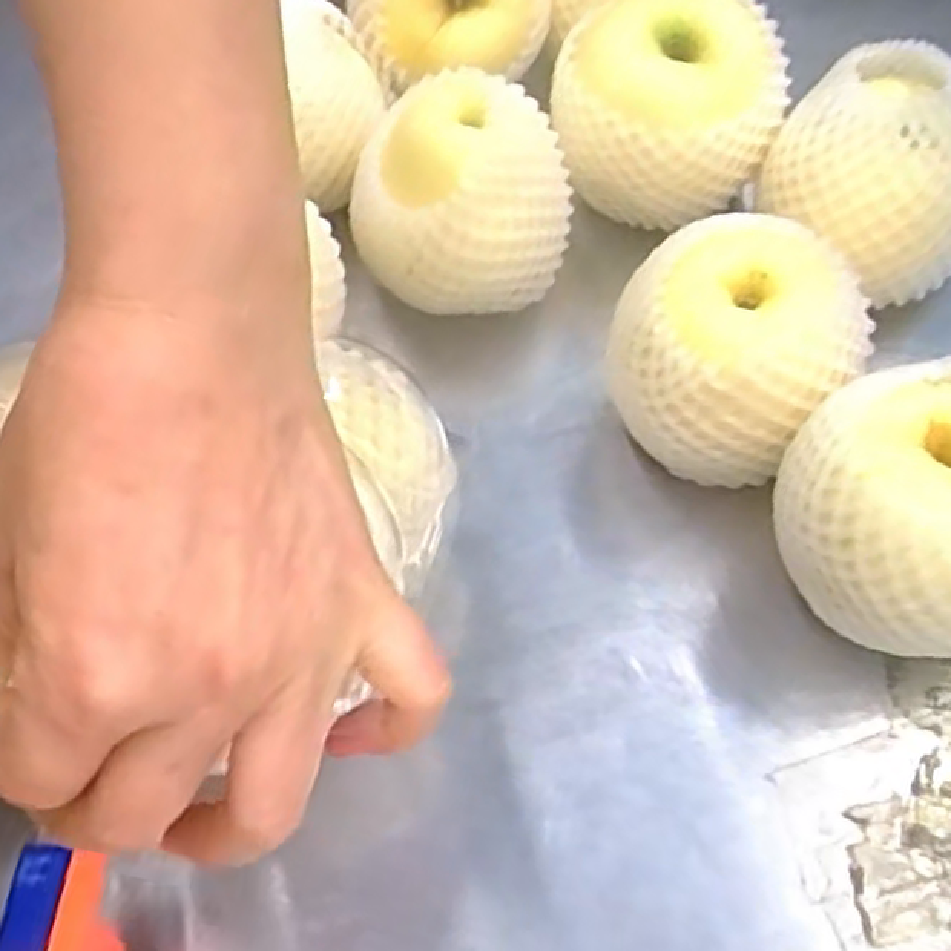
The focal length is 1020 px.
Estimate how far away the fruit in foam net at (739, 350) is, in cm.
40.1
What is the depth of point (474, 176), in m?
0.403
